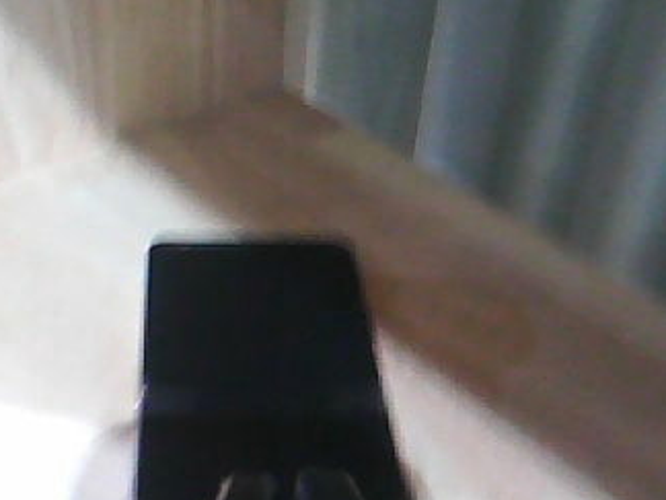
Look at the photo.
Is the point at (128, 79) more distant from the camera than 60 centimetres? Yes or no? no
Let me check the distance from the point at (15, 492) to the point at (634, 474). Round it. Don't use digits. eighteen centimetres
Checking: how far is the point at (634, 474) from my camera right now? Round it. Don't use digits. thirty-one centimetres
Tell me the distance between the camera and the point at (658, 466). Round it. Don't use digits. thirty-one centimetres
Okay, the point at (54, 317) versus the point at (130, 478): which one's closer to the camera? the point at (130, 478)
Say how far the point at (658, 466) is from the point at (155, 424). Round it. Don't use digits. fifteen centimetres
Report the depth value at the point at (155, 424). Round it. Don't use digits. thirty centimetres
